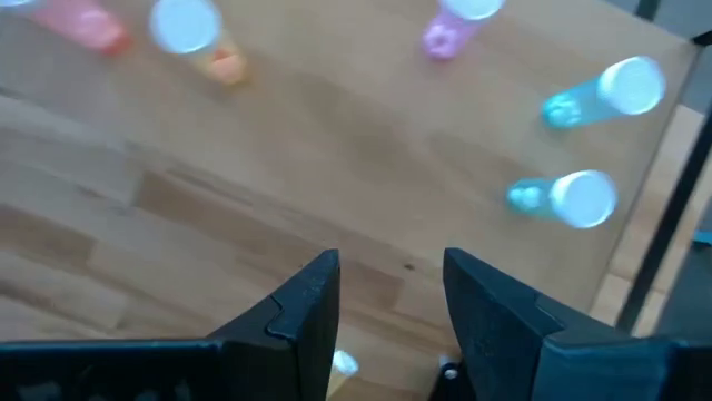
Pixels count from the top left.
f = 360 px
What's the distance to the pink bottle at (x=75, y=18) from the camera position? 18.8 cm
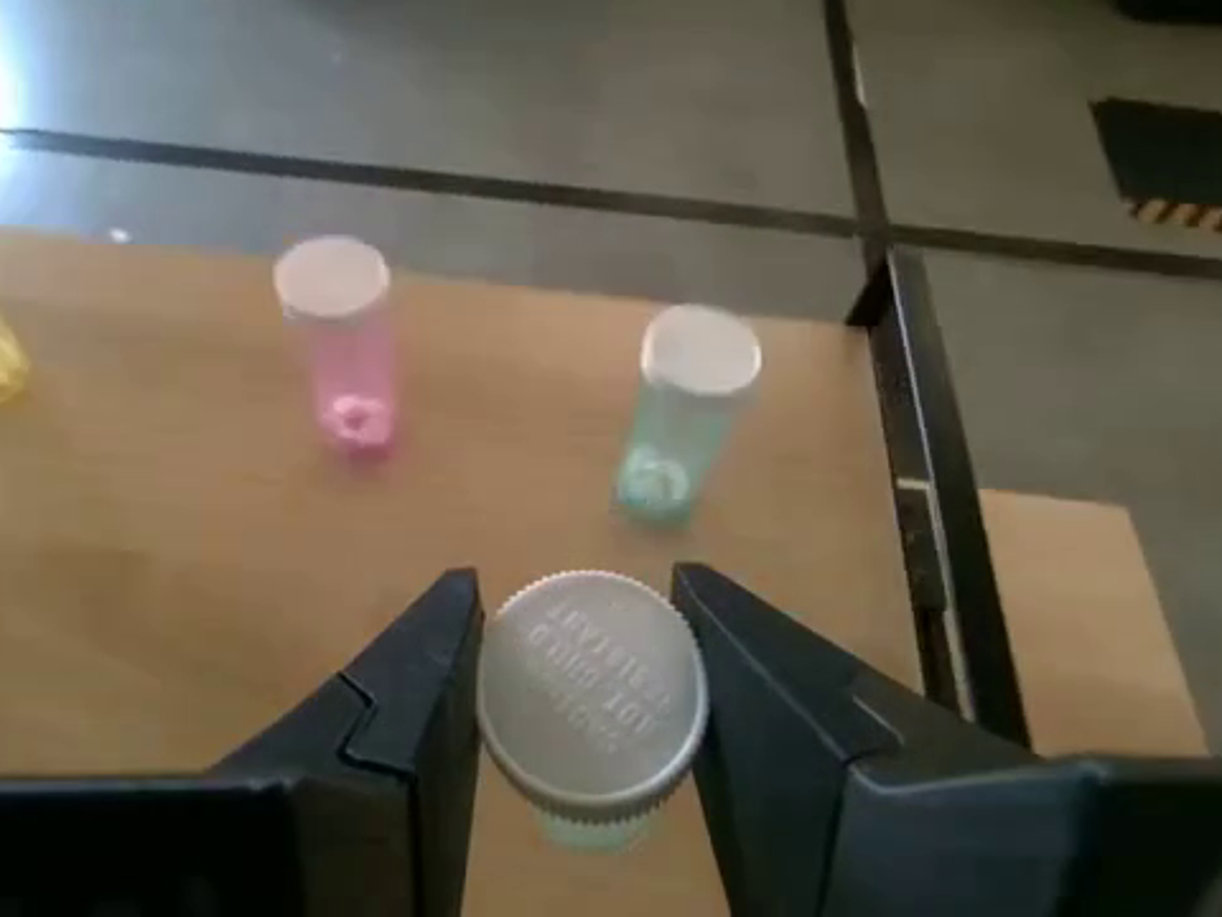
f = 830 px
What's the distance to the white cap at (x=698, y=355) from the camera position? 18.3 cm
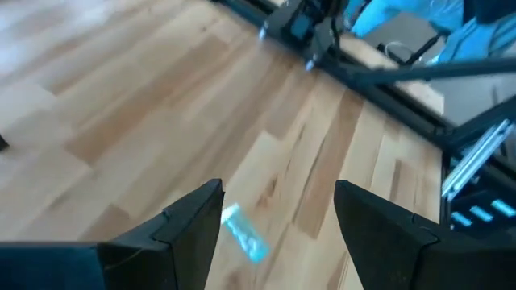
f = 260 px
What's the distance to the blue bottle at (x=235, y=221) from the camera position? 29.6 cm
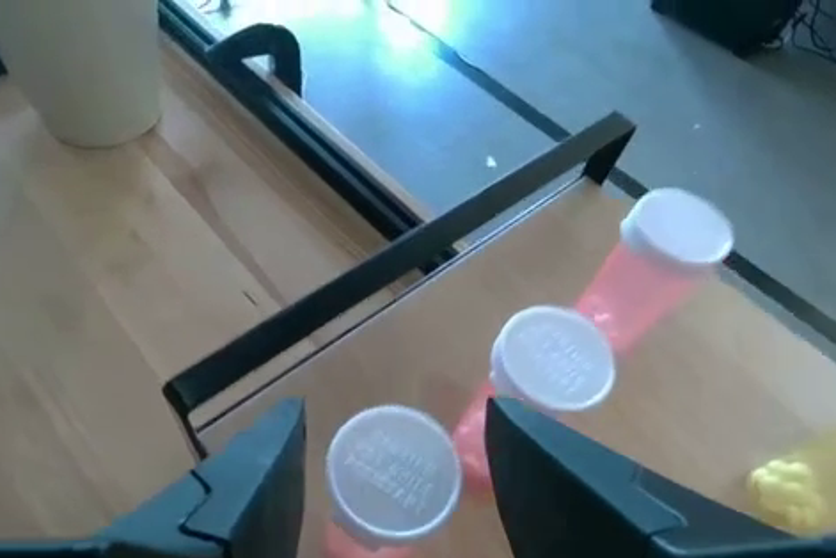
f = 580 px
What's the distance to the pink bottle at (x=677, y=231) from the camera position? 15.4 cm
